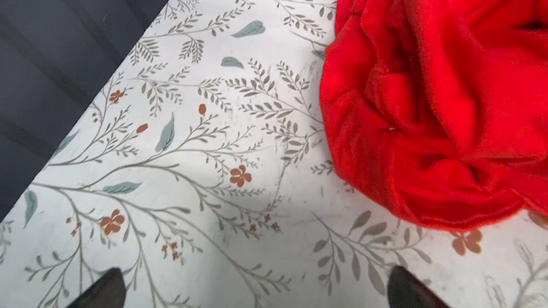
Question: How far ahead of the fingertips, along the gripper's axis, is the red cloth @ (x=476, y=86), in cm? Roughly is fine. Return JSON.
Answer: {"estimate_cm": 3}

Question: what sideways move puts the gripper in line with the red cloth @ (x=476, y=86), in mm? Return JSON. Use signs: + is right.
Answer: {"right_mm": 85}

